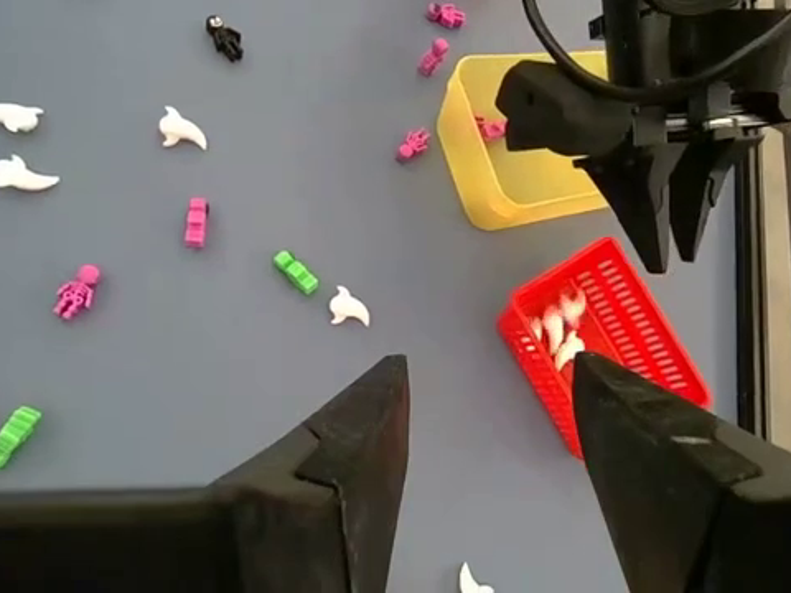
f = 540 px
[request] fingertips to the right of the red bin seen at 625,330?
A: Yes
B: No
[reply] B: No
[request] In the displayed image, does the red bin seen at 625,330 lie down or up relative to the yellow bin seen at 523,188?
A: down
B: up
[reply] A: down
[request] OK, so which way does the yellow bin seen at 523,188 need to be slid to line up with the gripper, left or right in this view?
A: right
B: left
[reply] B: left
[request] Does a forward translation of 73 cm carry the gripper's fingertips past the point level with the red bin seen at 625,330?
A: Yes
B: No
[reply] A: Yes
